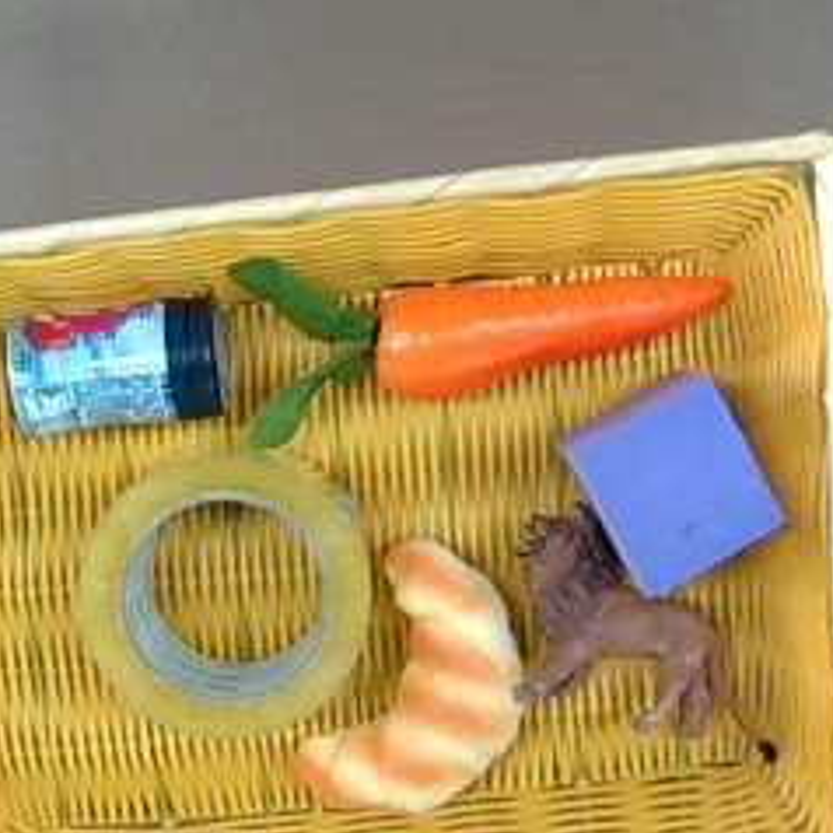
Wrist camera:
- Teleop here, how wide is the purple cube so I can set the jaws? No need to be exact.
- Approx. 6 cm.
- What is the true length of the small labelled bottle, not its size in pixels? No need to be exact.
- Approx. 8 cm.
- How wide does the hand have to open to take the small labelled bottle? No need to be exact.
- Approx. 4 cm.
